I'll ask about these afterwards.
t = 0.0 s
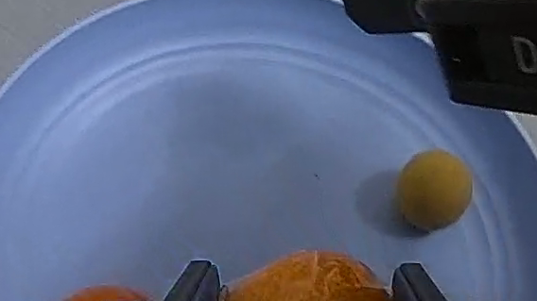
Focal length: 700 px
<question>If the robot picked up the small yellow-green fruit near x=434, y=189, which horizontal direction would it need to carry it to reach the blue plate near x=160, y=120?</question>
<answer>left</answer>
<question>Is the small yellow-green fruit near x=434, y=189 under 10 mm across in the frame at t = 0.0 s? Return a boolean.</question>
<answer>false</answer>
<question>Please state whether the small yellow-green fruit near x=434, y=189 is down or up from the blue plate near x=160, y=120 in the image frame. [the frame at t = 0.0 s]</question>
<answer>down</answer>
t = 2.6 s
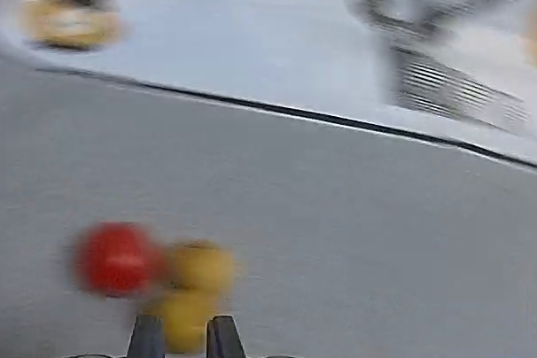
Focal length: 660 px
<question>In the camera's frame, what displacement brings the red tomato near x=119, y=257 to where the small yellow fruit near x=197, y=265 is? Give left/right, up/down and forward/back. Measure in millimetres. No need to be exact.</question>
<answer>32 to the right, 5 down and 9 forward</answer>
